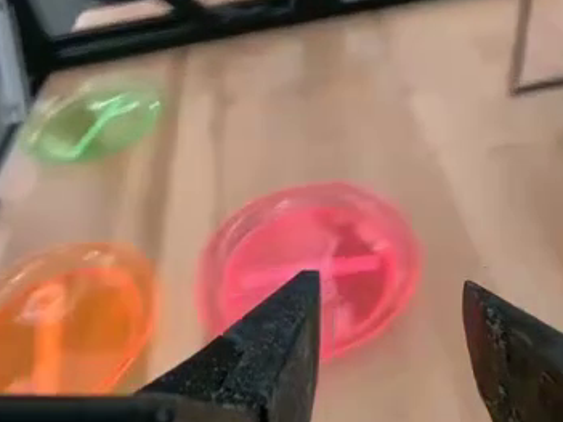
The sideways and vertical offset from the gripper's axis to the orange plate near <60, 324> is 20.3 cm left and 15.4 cm down.
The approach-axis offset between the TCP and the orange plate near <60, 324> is 21.3 cm.
